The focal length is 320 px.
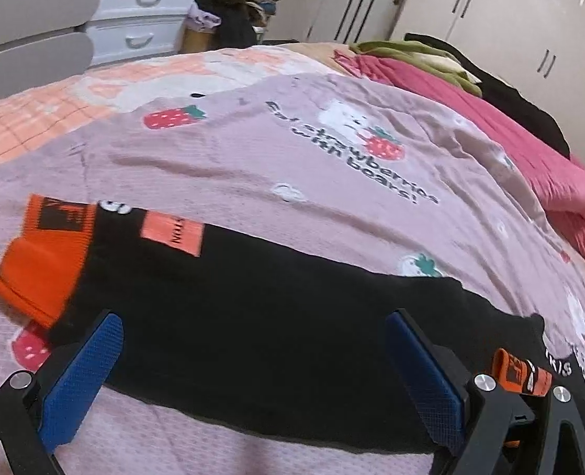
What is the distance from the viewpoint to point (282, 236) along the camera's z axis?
25.4 centimetres

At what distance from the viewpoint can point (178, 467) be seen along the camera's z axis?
0.119m

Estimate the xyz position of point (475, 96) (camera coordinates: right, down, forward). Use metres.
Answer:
(0.631, -0.458, 0.882)

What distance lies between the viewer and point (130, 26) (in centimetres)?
94.1

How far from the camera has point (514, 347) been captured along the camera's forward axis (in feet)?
0.841

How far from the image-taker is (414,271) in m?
0.292

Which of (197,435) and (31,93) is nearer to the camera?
(197,435)

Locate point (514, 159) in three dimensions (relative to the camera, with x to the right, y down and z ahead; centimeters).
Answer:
(56.0, -18.3, 64.7)

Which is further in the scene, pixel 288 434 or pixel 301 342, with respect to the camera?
pixel 301 342

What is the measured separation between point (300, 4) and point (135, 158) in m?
3.201

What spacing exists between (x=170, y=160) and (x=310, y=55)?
0.759m

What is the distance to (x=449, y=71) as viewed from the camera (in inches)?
36.30

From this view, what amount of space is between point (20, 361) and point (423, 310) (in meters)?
0.277

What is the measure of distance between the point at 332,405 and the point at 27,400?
157mm

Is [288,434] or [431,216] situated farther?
[431,216]

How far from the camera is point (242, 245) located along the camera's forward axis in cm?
22.5

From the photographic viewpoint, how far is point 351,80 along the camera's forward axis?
0.600 meters

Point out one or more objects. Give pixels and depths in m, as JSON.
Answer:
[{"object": "outstretched sleeve", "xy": [147, 290], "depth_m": 0.171}]
